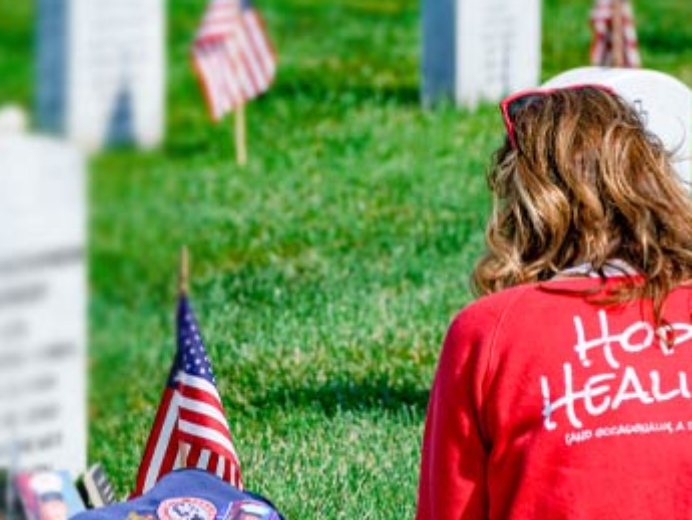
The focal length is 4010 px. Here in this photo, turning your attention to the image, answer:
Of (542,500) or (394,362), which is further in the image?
(394,362)

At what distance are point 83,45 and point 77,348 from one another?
1.41 metres

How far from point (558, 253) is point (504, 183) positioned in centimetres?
22

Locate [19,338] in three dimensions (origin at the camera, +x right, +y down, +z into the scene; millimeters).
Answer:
(-608, 145, 7453)

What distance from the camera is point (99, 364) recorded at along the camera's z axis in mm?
13747

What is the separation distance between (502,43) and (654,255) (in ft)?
38.8

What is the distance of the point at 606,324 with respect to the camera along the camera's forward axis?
748 centimetres

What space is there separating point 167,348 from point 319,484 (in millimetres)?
3085

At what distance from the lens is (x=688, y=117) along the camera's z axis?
1051cm

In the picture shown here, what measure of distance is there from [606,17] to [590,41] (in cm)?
200

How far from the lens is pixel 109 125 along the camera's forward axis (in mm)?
8999

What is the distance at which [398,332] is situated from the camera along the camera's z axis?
14.4 metres

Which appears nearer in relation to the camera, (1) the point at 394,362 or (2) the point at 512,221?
(2) the point at 512,221

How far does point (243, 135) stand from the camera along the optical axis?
1832 cm

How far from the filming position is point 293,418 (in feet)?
41.6

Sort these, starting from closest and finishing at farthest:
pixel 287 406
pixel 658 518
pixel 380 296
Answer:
pixel 658 518
pixel 287 406
pixel 380 296

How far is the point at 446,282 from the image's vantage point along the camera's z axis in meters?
15.5

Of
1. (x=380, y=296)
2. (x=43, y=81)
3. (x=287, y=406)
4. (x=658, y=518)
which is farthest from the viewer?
(x=380, y=296)

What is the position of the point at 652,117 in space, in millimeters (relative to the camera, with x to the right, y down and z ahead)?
(793, -368, 10374)

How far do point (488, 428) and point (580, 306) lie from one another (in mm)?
287

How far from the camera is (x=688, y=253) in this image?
765 centimetres

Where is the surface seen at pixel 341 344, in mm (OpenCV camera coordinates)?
(-14, 297, 14138)

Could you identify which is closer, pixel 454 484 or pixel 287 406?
pixel 454 484
